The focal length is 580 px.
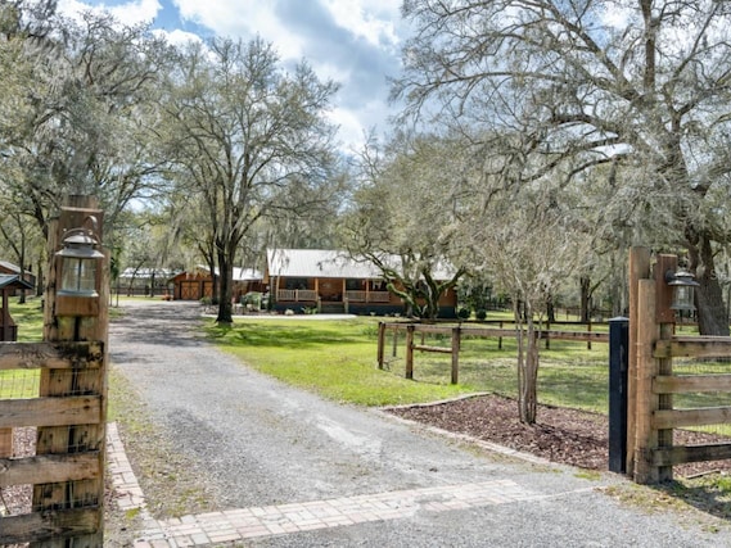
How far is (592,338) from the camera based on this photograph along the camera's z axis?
7.74 m

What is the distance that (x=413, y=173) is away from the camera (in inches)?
643

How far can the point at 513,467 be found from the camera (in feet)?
15.8

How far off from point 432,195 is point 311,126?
8.47 meters

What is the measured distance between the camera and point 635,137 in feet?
36.4

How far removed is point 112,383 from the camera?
8.59 metres

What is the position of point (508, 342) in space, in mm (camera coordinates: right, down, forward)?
(4778, 2281, 19611)

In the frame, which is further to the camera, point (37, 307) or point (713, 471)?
point (37, 307)

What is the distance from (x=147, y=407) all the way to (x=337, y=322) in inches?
827

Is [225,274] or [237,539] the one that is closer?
[237,539]

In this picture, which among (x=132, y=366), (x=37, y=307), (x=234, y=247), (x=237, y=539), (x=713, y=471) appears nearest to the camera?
(x=237, y=539)

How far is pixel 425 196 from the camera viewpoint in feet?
44.1

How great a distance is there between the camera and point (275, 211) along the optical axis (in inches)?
863

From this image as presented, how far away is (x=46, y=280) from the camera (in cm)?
292

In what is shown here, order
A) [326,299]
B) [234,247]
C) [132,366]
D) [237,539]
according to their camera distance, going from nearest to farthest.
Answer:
[237,539] → [132,366] → [234,247] → [326,299]

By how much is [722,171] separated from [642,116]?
5.66 ft

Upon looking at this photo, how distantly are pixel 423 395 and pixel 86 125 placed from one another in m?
11.5

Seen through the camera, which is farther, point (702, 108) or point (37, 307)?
point (37, 307)

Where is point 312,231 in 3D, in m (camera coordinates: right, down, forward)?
(-2.02, -1.63, 22.39)

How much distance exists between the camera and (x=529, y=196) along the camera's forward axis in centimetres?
1249

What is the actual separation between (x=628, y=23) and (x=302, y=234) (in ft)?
55.1

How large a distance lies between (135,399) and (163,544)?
4651 millimetres

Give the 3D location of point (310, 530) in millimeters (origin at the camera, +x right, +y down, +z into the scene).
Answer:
(-318, 1476, 3351)
